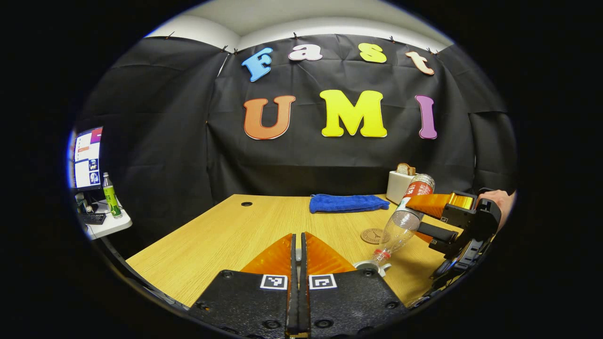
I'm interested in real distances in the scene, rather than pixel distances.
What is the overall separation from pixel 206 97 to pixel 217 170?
0.570 m

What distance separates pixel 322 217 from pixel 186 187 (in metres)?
0.754

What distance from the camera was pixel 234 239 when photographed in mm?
357

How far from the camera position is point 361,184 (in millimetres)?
726

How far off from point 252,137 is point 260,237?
60.8 cm

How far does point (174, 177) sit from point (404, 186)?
3.738ft

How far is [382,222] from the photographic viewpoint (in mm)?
449

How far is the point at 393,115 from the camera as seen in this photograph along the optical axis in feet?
2.109

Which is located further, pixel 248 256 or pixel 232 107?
pixel 232 107

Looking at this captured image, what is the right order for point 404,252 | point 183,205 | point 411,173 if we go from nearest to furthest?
point 404,252 → point 411,173 → point 183,205

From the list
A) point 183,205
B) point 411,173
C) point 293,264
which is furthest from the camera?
point 183,205

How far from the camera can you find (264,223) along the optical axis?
1.560 ft

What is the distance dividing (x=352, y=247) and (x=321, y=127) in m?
0.630

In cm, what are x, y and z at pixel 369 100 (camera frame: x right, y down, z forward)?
(37.6, -44.2, 65.9)

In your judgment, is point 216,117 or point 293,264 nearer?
point 293,264

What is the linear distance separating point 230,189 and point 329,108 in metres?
0.777

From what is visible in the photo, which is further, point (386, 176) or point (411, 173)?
point (386, 176)

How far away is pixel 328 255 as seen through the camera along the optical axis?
0.102 meters

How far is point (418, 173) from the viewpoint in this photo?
65.7 cm

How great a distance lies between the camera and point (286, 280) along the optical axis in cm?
6.5

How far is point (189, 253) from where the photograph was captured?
246mm

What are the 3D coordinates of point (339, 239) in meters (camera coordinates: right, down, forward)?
(0.112, 0.213, 0.375)

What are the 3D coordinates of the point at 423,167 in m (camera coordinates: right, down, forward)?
(0.709, -0.039, 0.644)
